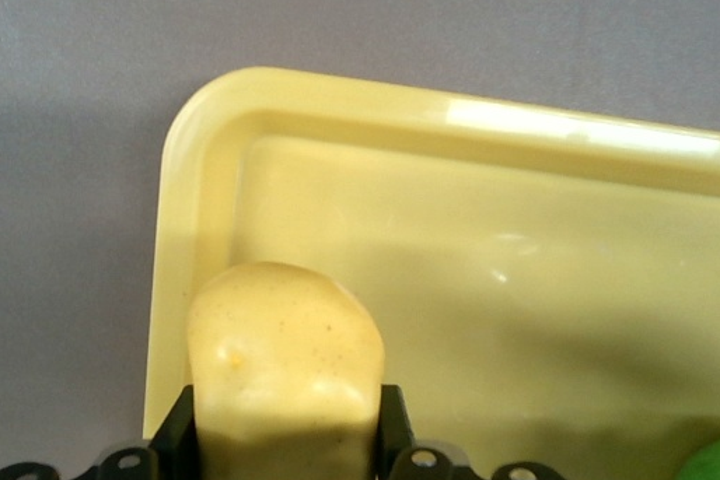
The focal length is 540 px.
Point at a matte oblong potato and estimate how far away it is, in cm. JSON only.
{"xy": [286, 382], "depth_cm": 12.0}
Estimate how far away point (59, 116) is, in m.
0.221
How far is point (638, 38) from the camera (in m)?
0.214
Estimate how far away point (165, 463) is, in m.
0.122
